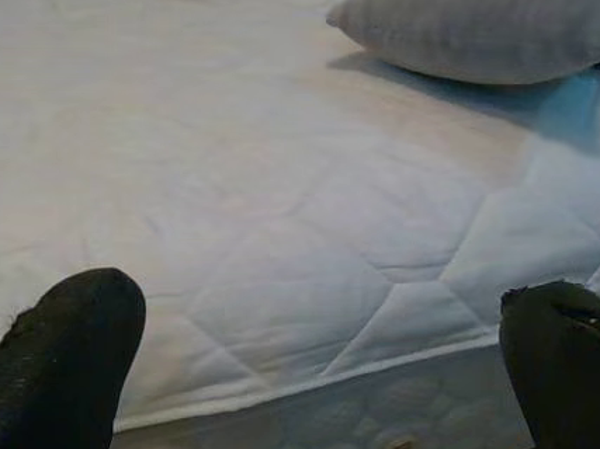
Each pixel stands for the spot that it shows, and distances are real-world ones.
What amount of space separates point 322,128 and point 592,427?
0.479 meters

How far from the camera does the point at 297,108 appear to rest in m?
0.569

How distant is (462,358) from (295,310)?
0.143 meters

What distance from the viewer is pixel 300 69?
2.080 feet

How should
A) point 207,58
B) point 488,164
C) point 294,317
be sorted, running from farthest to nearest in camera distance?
point 207,58, point 488,164, point 294,317

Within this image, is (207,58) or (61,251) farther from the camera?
(207,58)

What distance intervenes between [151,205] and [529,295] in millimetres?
400

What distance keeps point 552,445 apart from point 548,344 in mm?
15

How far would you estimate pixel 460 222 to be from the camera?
45.4cm

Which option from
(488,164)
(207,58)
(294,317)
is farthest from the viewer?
(207,58)

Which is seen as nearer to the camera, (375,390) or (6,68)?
(375,390)

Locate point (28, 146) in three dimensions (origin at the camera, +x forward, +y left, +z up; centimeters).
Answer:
(53.2, 25.2, 7.2)

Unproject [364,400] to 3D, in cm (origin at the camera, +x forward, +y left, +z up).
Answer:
(43.9, -4.9, -13.6)

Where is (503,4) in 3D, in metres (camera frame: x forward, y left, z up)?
(0.478, -0.161, 0.174)

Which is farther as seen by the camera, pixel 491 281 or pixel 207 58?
pixel 207 58

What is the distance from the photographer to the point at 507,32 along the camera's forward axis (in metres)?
0.480

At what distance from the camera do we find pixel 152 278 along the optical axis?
41.1 centimetres

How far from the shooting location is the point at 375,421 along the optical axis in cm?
46.4

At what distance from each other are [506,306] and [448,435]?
466 millimetres

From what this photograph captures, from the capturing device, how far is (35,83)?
63.6cm

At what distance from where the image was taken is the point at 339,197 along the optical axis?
1.529ft

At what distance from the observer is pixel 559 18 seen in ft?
1.486

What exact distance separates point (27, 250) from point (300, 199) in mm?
212
